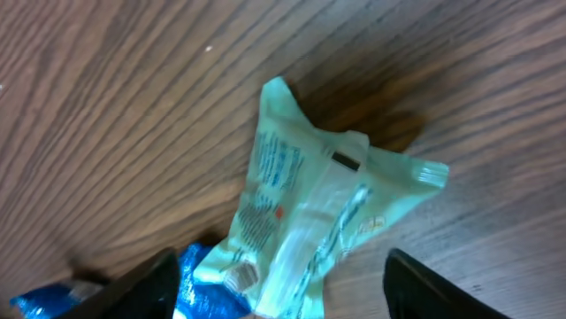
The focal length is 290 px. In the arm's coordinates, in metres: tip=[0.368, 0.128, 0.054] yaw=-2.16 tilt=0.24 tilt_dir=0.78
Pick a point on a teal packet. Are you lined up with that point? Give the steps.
Teal packet: pixel (332, 189)
Going straight down, the gripper lands at: (291, 229)
Gap right in the image ≈ 0.014 m
Gap up in the image ≈ 0.017 m
Image right, in the arm's axes = (cos(yaw), sin(yaw)) = (cos(-2.16), sin(-2.16)) = (-0.556, -0.831)
Image up, in the arm's axes = (-sin(yaw), cos(yaw)) = (0.831, -0.556)
Move = gap right × image right + gap up × image up = 0.014 × (-0.556, -0.831) + 0.017 × (0.831, -0.556) = (0.006, -0.021) m
Goal = tip + move = (0.368, 0.128) + (0.006, -0.021) = (0.374, 0.107) m
Length of the move = √(0.006² + (-0.021)²) = 0.022 m
Lined up (within 0.02 m)? 0.022 ≥ 0.02, so no
